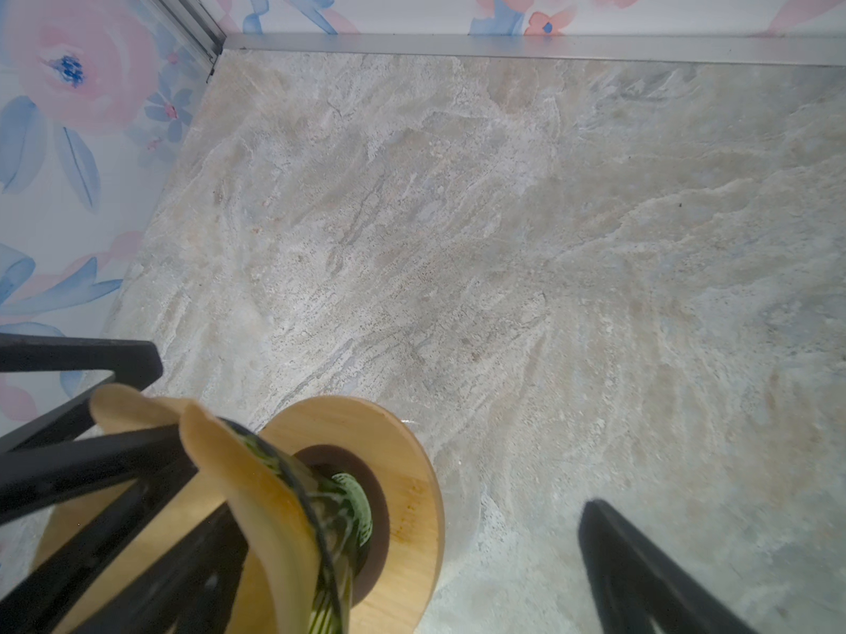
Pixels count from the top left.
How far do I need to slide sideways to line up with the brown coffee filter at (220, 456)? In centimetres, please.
left by 4.3
